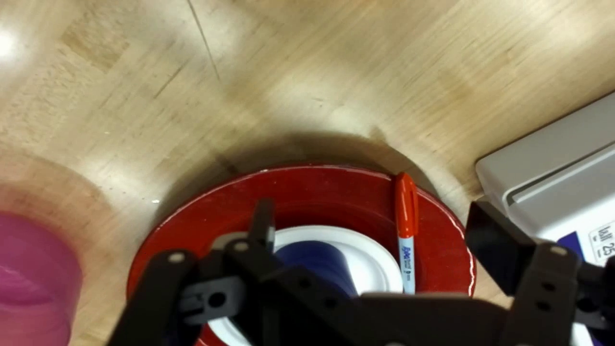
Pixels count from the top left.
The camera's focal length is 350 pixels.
<question>At what distance from the camera does the red plate at pixel <307, 187> appear?</question>
<answer>21.5 cm</answer>
<question>How far does the small white plate at pixel <377, 265> lie from the point of view of this shot?</question>
<answer>25.9 cm</answer>
<question>i need the depth for the orange-red cap at pixel <407, 206></question>
<answer>21.7 cm</answer>
<question>Is the blue cup at pixel <312, 254> farther from the camera than point <152, 83>? Yes or no?</question>
<answer>Yes</answer>
